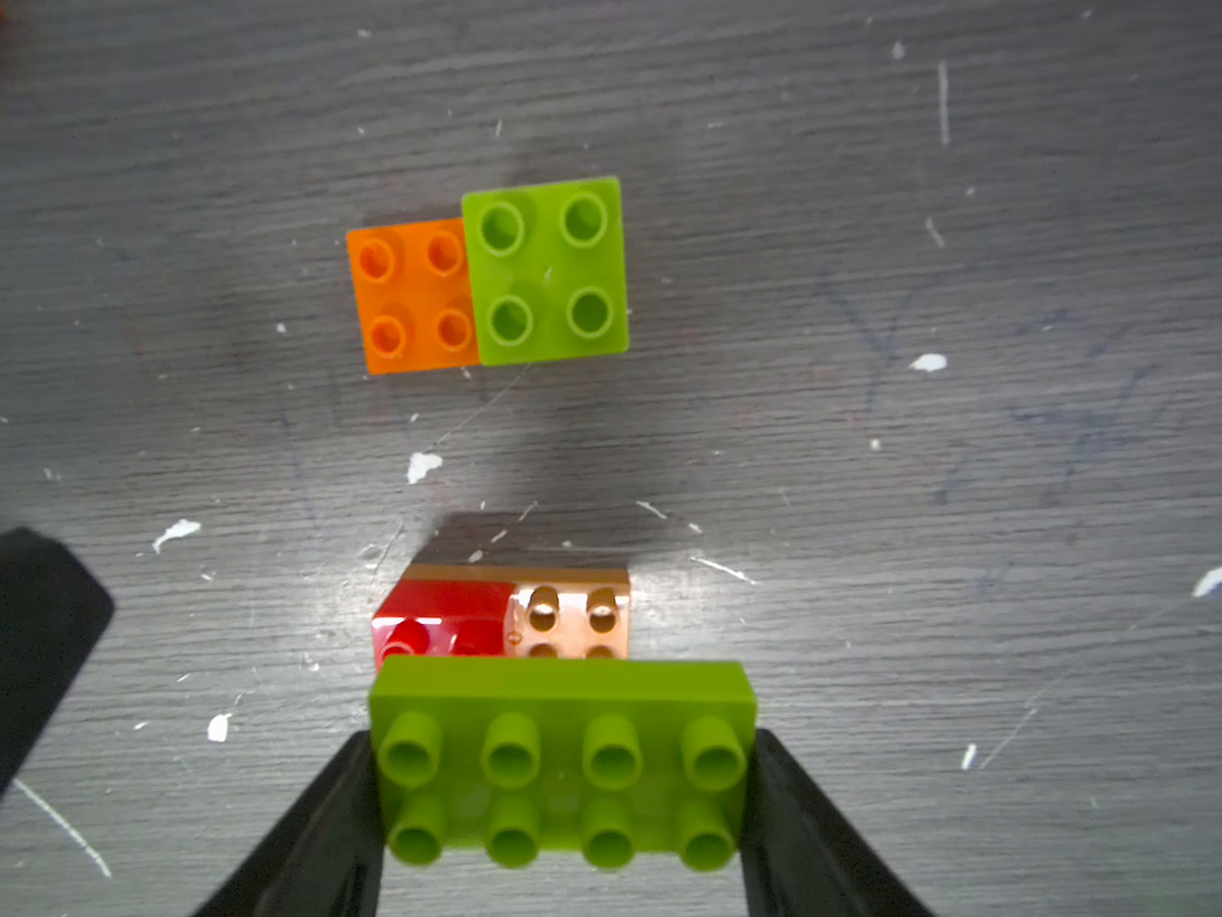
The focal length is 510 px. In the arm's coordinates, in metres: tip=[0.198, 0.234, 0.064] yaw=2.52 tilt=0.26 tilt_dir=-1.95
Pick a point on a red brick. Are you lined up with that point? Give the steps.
Red brick: pixel (439, 618)
Spot straight below the gripper: (580, 753)
Offset right in the image ≈ -0.035 m
Offset up in the image ≈ 0.009 m
Image right, in the arm's axes = (cos(yaw), sin(yaw)) = (cos(2.52), sin(2.52)) = (-0.813, 0.582)
Image up, in the arm's axes = (-sin(yaw), cos(yaw)) = (-0.582, -0.813)
Move = offset right · image right + offset up · image up = -0.035 · (-0.813, 0.582) + 0.009 · (-0.582, -0.813) = (0.023, -0.028) m
Goal = tip + move = (0.198, 0.234) + (0.023, -0.028) = (0.221, 0.206) m
Distance to move = √(0.023² + (-0.028)²) = 0.036 m
Lined up (within 0.02 m)? 0.036 ≥ 0.02, so no
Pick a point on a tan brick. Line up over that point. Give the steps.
Tan brick: pixel (572, 610)
Spot straight below the gripper: (580, 753)
Offset right in the image ≈ -0.005 m
Offset up in the image ≈ 0.005 m
Image right, in the arm's axes = (cos(yaw), sin(yaw)) = (cos(2.52), sin(2.52)) = (-0.813, 0.582)
Image up, in the arm's axes = (-sin(yaw), cos(yaw)) = (-0.582, -0.813)
Move = offset right · image right + offset up · image up = -0.005 · (-0.813, 0.582) + 0.005 · (-0.582, -0.813) = (0.001, -0.007) m
Goal = tip + move = (0.198, 0.234) + (0.001, -0.007) = (0.199, 0.227) m
Distance to move = √(0.001² + (-0.007)²) = 0.007 m
Lined up before moving (within 0.02 m)? 0.007 < 0.02, so yes
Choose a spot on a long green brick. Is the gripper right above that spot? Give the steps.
Long green brick: pixel (564, 739)
Spot straight below the gripper: (580, 753)
Offset right in the image ≈ -0.002 m
Offset up in the image ≈ 0.012 m
Image right, in the arm's axes = (cos(yaw), sin(yaw)) = (cos(2.52), sin(2.52)) = (-0.813, 0.582)
Image up, in the arm's axes = (-sin(yaw), cos(yaw)) = (-0.582, -0.813)
Move = offset right · image right + offset up · image up = -0.002 · (-0.813, 0.582) + 0.012 · (-0.582, -0.813) = (-0.005, -0.011) m
Goal = tip + move = (0.198, 0.234) + (-0.005, -0.011) = (0.193, 0.223) m
Distance to move = √((-0.005)² + (-0.011)²) = 0.012 m
Lined up (within 0.02 m)? 0.012 < 0.02, so yes
